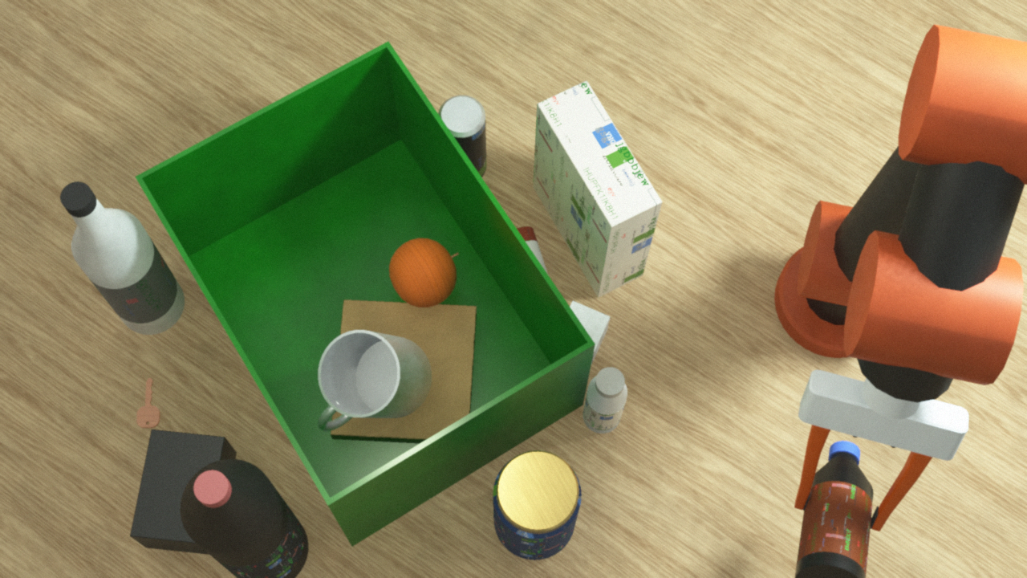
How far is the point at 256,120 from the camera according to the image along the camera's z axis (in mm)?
1435

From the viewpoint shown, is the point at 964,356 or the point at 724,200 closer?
the point at 964,356

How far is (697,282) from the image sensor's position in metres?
1.60

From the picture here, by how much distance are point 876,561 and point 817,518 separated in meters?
0.26

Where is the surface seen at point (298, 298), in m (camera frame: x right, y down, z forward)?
(-0.248, 0.011, 1.589)

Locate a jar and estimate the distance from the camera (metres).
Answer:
(536, 504), 1.355 metres

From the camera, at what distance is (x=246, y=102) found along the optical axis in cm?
168.2

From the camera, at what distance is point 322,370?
1.43 meters

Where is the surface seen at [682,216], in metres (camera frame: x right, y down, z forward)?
(0.201, -0.086, 1.632)

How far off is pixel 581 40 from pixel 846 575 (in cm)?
77.6

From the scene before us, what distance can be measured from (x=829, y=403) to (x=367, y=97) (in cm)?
63.4

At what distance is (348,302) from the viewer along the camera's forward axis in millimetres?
1565

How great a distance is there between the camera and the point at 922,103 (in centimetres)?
102.4

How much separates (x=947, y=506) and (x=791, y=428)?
0.19m

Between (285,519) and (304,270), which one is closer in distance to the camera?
(285,519)

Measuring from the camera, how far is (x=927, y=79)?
1021 mm

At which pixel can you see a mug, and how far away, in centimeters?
[371,377], 151.9 centimeters

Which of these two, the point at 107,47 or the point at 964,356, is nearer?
the point at 964,356

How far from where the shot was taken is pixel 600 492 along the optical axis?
1515 millimetres
